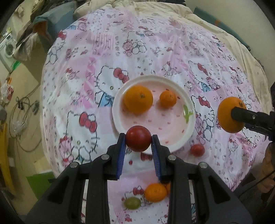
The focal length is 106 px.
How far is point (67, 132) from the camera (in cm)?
18.7
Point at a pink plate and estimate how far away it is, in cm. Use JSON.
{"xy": [171, 127], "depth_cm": 24.7}
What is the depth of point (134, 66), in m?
0.298
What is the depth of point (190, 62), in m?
0.344
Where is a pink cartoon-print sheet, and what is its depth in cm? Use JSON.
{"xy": [154, 51], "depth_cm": 35.4}
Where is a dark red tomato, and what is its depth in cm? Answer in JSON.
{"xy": [138, 141], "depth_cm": 10.8}
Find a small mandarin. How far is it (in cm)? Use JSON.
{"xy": [168, 99], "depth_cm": 24.4}
